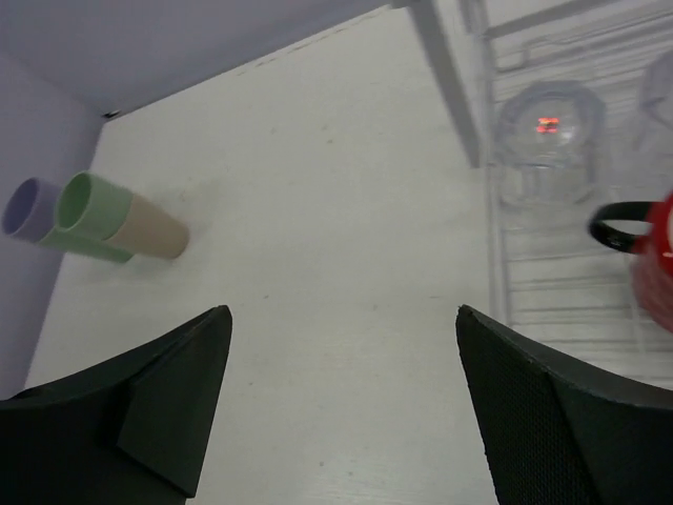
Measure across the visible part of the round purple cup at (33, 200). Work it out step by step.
True size ≈ 8.1 cm
Edge pixels: (21, 239), (41, 180)
Size in the image = √((41 - 21)² + (239 - 180)²) = 62 px
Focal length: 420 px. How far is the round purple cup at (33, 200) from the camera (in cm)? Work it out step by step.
Distance from the camera = focal length · true size / size in the image = 420 · 8.1 / 62 = 54.9 cm
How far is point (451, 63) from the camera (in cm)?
24.6
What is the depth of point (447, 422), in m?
0.356
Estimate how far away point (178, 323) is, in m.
0.557
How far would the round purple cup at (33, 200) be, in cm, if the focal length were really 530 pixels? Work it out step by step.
Distance from the camera = focal length · true size / size in the image = 530 · 8.1 / 62 = 69.2 cm
